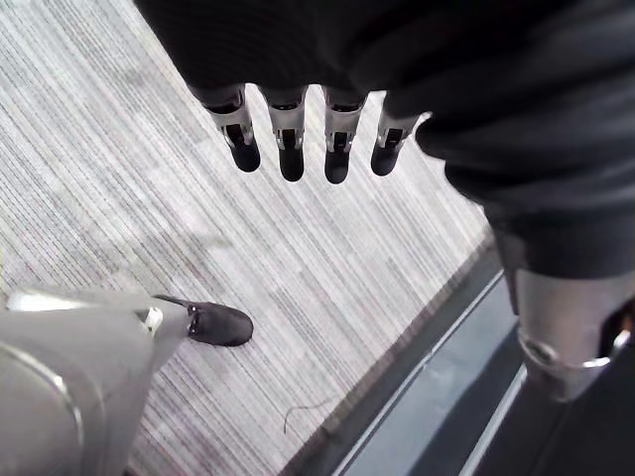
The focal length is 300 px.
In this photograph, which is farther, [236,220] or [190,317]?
[236,220]

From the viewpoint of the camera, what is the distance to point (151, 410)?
1.605ft

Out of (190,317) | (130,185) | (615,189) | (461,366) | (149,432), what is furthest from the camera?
(461,366)

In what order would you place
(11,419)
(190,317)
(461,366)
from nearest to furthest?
1. (11,419)
2. (190,317)
3. (461,366)

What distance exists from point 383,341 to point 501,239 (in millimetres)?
627

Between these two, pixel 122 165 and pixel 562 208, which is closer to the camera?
pixel 562 208

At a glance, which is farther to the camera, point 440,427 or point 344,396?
point 344,396

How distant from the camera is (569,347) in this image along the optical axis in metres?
0.082

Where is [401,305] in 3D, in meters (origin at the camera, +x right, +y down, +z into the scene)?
(0.174, 0.137, 0.697)

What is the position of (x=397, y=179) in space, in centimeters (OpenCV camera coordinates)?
(17.7, -16.6, 74.8)

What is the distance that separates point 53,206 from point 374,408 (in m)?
0.640

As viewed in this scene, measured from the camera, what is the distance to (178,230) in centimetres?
54.3

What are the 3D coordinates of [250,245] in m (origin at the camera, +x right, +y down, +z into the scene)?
(-0.147, -0.003, 0.584)

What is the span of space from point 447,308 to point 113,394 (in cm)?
65.3

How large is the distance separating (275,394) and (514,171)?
0.592 metres

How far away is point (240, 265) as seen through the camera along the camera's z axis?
0.572m

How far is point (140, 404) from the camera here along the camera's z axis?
0.206 meters

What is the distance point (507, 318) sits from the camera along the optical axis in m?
0.646

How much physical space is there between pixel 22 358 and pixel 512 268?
18.9cm

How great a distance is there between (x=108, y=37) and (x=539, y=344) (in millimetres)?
766

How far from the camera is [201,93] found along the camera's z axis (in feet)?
0.312

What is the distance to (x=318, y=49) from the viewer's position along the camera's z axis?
68mm

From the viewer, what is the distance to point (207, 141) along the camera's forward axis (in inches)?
23.01
